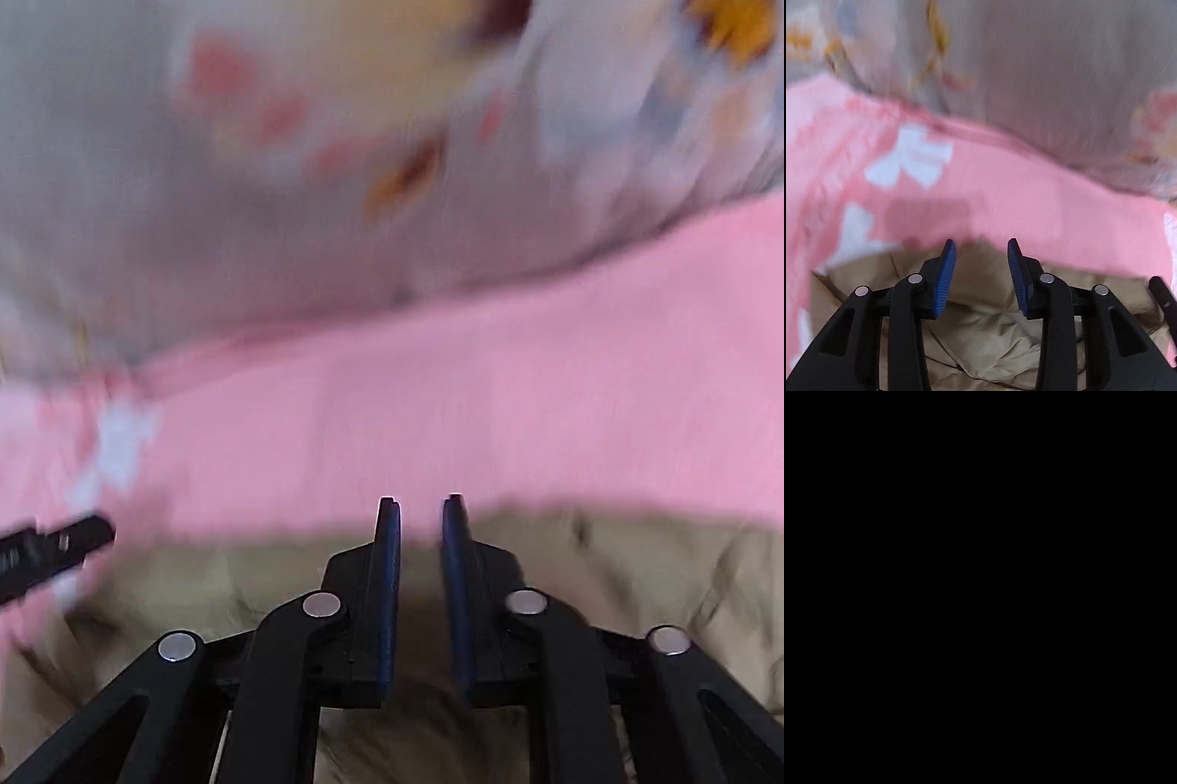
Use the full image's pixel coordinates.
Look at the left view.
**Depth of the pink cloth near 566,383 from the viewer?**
About 21.8 centimeters

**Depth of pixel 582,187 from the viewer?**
About 21.9 centimeters

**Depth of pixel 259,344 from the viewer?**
About 34.7 centimeters

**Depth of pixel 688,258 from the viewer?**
About 23.7 centimeters

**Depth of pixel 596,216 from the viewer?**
About 24.0 centimeters

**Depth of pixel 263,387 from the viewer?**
About 31.3 centimeters

